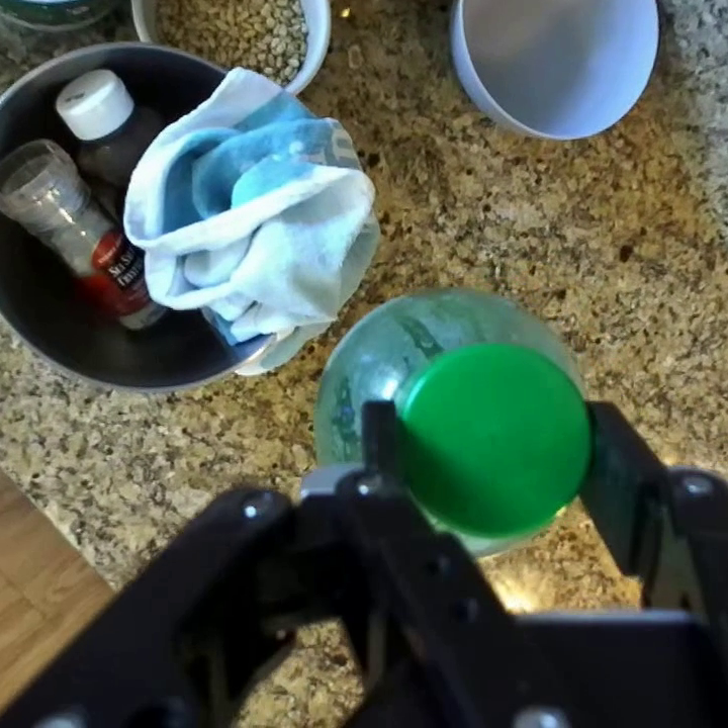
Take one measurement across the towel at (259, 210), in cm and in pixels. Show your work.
Physical size ≈ 14.6 cm
Edges: (176, 308), (336, 121)
Size in the image = √((336 - 176)² + (308 - 121)²) = 246 px
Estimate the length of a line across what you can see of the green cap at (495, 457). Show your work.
Physical size ≈ 4.0 cm
Edges: (489, 344), (500, 538)
Size in the image = √((500 - 489)² + (538 - 344)²) = 194 px
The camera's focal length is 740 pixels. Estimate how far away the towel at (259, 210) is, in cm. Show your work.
Distance from the camera = focal length × physical size / size in the image = 740 × 14.6 / 246 = 43.9 cm
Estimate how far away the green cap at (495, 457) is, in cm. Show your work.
Distance from the camera = focal length × physical size / size in the image = 740 × 4.0 / 194 = 15.3 cm
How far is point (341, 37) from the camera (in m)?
0.579
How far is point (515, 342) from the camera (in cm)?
16.2
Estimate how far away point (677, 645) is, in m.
0.091
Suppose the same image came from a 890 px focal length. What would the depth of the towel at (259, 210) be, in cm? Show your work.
Distance from the camera = focal length × physical size / size in the image = 890 × 14.6 / 246 = 52.8 cm
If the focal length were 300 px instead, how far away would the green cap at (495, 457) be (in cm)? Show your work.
Distance from the camera = focal length × physical size / size in the image = 300 × 4.0 / 194 = 6.2 cm
